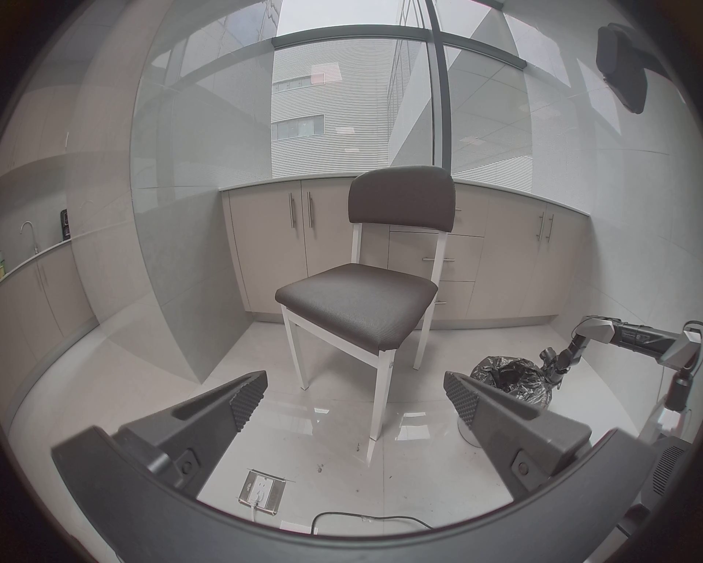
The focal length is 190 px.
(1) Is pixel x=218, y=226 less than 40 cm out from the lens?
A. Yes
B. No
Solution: B
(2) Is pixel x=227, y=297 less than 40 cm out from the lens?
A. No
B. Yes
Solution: A
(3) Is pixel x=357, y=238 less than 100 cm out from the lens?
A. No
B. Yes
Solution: B
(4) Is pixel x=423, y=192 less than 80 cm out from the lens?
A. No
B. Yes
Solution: B
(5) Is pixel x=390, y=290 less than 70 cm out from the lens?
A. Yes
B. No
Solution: A
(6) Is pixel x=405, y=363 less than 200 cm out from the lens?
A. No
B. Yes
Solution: B
